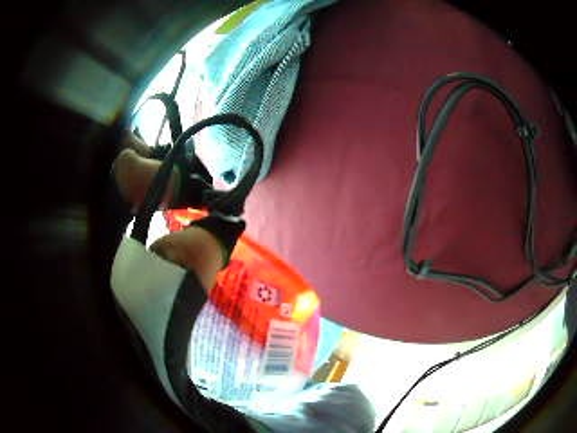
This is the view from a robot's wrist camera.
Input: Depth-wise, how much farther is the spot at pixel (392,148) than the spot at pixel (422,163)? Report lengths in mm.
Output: 31 millimeters
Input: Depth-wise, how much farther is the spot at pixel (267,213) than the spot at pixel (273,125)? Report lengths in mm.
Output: 100 millimeters
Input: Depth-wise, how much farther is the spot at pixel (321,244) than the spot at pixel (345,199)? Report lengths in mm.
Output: 44 millimeters
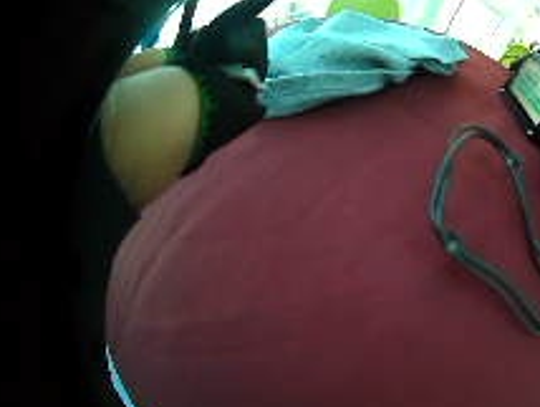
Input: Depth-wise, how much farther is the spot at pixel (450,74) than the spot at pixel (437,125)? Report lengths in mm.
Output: 40 millimeters
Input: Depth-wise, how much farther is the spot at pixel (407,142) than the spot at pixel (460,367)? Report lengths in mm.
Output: 84 millimeters
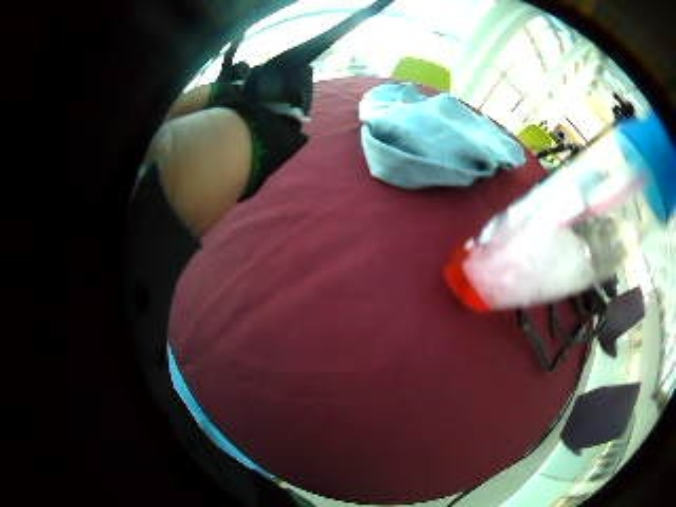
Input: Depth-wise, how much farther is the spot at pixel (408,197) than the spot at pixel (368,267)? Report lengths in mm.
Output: 32 millimeters
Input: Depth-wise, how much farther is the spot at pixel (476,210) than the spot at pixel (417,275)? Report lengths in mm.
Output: 41 millimeters
